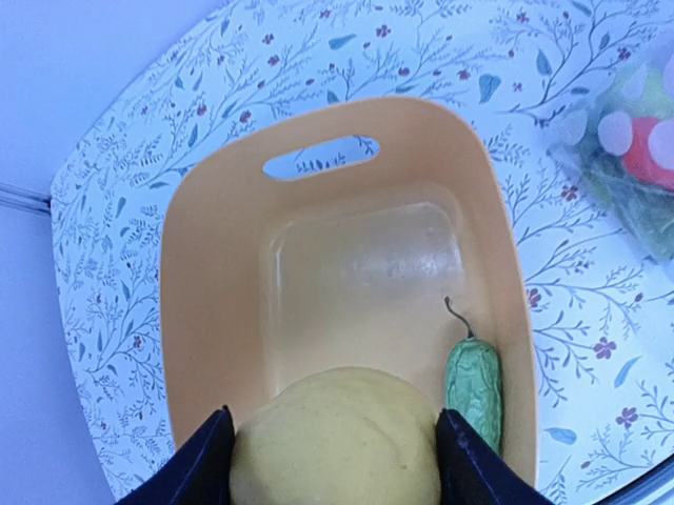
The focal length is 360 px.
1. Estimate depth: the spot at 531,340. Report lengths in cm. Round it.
13 centimeters
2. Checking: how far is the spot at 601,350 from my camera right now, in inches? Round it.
8 inches
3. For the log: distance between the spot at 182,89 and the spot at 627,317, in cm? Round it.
54 centimeters
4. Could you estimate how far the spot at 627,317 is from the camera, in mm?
206 millimeters
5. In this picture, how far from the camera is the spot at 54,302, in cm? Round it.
50 centimeters
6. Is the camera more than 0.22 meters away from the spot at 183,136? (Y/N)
Y
